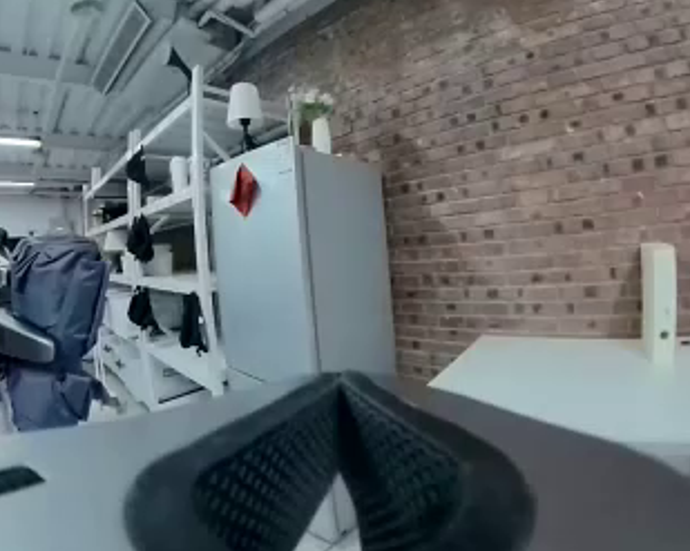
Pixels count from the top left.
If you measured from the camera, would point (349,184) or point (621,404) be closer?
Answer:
point (621,404)
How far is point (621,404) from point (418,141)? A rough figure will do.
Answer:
1.2 m
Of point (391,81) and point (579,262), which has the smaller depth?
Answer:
point (579,262)
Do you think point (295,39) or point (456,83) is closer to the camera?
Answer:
point (456,83)
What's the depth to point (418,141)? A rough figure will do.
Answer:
1.4 m
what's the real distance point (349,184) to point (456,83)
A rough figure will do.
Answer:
0.6 m
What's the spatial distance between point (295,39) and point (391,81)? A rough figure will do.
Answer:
0.8 m
